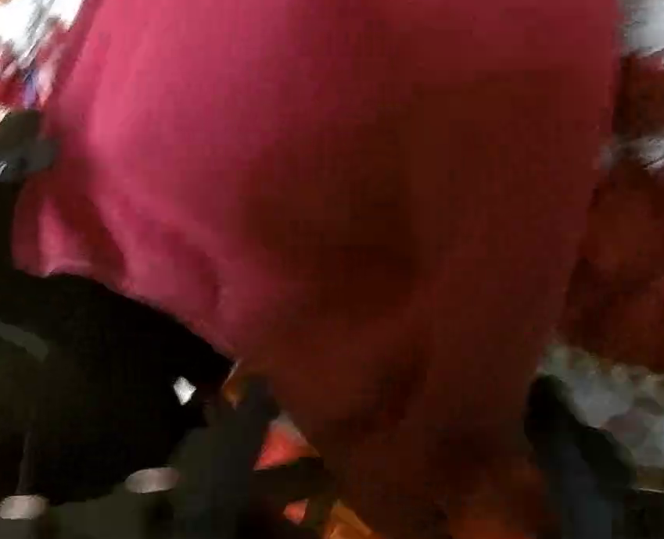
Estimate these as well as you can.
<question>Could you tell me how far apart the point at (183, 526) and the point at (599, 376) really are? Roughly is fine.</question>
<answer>91 mm</answer>
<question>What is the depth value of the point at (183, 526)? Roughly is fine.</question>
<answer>66 mm</answer>
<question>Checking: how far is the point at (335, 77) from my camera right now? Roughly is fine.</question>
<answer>104 mm</answer>
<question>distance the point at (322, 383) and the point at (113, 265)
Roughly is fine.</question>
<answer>130 mm</answer>
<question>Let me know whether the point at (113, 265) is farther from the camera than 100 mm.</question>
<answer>yep</answer>
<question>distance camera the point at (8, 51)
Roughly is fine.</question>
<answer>417 mm</answer>
